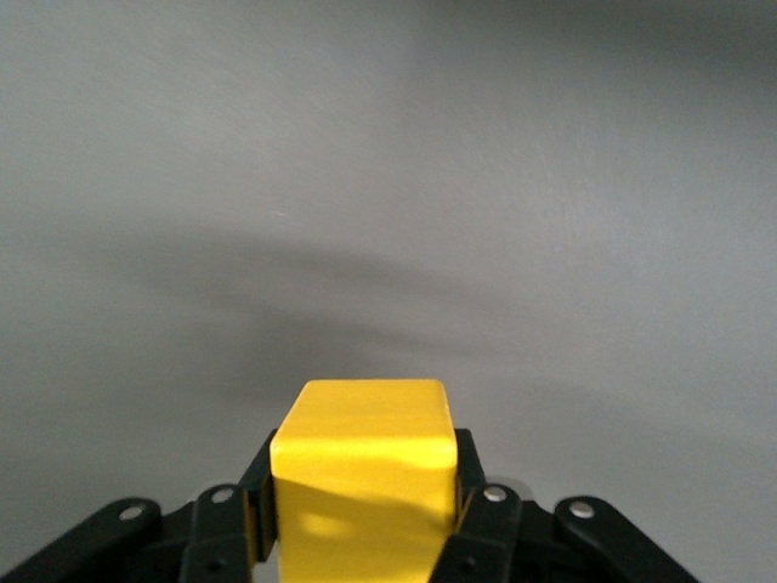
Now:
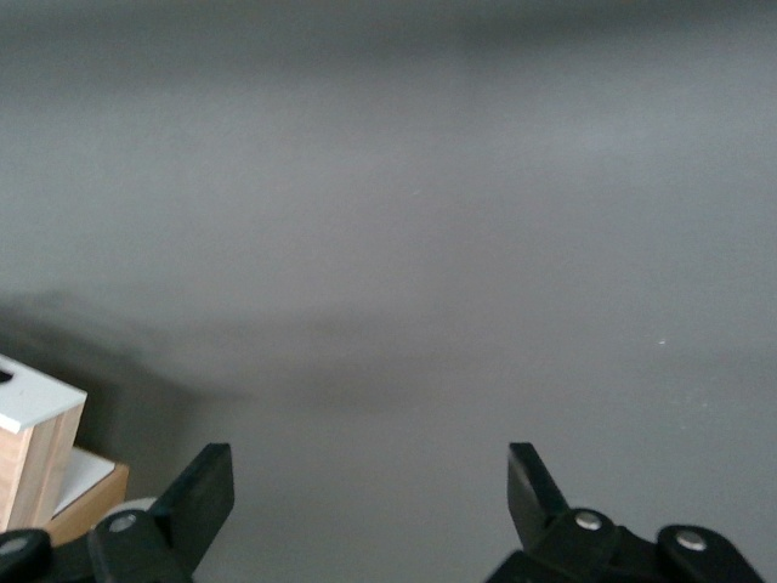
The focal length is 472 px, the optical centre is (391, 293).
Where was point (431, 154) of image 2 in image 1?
[322, 160]
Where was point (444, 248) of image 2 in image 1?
[305, 321]
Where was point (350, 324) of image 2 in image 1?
[120, 396]
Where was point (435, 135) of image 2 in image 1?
[337, 129]
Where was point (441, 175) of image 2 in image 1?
[330, 200]
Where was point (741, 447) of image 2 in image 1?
out of view
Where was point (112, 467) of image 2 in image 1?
out of view
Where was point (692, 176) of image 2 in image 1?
[718, 328]
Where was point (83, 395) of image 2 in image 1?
out of view
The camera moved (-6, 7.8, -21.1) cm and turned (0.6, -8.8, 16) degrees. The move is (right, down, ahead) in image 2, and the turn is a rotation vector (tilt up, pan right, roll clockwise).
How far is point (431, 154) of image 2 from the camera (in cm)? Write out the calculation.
Same point in image 1: (322, 160)
Lens distortion: small
Corrected for the turn = (322, 160) rotated by (-0.6, 8.8, -16) degrees = (362, 181)
Disparity in x = 362 − 431 = -69 px
Pixels from centre = 362 − 391 = -29 px
Depth = (focal length × move right − pixels from centre × move ahead) ÷ disparity = (472 × (-6) − (-29) × (-21.1)) ÷ (-69) = (-2832 − 611.9) ÷ (-69) = -3443.9 ÷ (-69) = 49.9 cm
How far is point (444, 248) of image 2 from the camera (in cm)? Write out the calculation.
Same point in image 1: (305, 321)
Lens distortion: small
Corrected for the turn = (305, 321) rotated by (-0.6, 8.8, -16) degrees = (389, 338)
Disparity in y = 338 − 248 = 90 px
Pixels from centre = 338 − 293 = 45 px
Depth = (focal length × move down − pixels from centre × move ahead) ÷ disparity = (472 × 7.8 − 45 × (-21.1)) ÷ 90 = (3681.6 − (-949.5)) ÷ 90 = 4631.1 ÷ 90 = 51.5 cm
